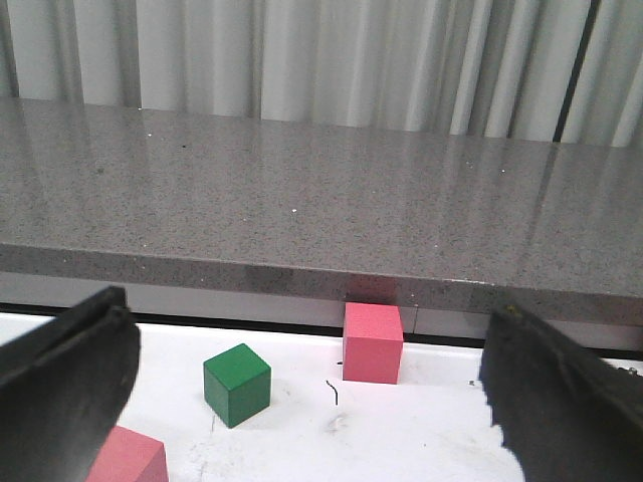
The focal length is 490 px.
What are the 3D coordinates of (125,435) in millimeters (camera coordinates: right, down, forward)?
(-153, 168, 384)

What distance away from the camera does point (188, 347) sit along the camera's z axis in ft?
1.855

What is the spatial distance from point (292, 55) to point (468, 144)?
422 millimetres

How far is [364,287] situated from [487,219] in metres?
0.251

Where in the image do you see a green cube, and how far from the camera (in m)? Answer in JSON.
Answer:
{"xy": [236, 383], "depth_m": 0.455}

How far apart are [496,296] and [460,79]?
664 mm

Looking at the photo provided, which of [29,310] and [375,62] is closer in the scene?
[29,310]

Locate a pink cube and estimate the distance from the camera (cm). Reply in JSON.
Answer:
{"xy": [372, 342], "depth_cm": 50.8}

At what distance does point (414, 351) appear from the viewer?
22.97 inches

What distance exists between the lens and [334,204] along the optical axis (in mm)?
722

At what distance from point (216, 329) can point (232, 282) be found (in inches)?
2.69

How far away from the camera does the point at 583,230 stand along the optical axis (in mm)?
695

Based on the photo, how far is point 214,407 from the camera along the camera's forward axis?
1.583ft

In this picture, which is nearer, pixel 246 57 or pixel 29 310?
pixel 29 310

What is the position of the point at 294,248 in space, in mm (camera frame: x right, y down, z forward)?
(-33, 36, 596)

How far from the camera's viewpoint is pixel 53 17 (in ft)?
3.559

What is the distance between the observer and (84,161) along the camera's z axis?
816mm

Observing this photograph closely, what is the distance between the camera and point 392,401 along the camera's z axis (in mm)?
513

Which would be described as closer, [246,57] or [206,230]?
[206,230]
